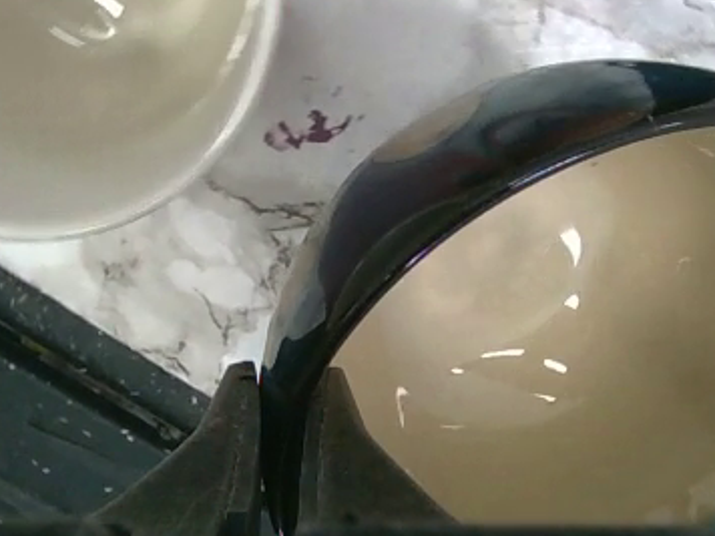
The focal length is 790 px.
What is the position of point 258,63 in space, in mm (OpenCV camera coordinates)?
(-15, -31, 121)

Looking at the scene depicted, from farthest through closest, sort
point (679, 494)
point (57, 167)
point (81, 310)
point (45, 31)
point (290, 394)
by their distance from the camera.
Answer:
1. point (81, 310)
2. point (45, 31)
3. point (679, 494)
4. point (57, 167)
5. point (290, 394)

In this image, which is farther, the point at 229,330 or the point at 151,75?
the point at 229,330

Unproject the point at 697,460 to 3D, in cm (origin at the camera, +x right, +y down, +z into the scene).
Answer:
(7.5, 4.3, 17.5)

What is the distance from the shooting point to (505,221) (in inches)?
6.77

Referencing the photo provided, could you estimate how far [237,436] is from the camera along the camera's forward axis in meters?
0.104

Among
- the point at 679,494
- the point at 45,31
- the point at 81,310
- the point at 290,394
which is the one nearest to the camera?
the point at 290,394

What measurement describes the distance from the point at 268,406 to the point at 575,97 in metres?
0.065

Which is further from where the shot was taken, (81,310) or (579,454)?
(81,310)

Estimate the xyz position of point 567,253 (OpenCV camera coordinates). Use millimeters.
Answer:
(46, -3, 176)

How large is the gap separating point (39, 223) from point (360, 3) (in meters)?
0.124

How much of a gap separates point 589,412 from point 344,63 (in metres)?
0.115

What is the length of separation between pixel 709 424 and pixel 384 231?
0.348ft

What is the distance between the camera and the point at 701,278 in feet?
0.550

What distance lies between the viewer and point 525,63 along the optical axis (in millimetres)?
230

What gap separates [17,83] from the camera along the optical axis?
216mm

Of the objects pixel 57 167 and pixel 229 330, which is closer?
pixel 57 167

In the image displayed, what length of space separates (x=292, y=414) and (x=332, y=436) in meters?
0.014

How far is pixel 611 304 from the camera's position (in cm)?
17.8

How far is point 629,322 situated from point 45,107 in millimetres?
164

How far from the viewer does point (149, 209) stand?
128 mm

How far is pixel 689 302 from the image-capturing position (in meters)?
0.172

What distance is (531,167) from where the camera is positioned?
0.334 ft
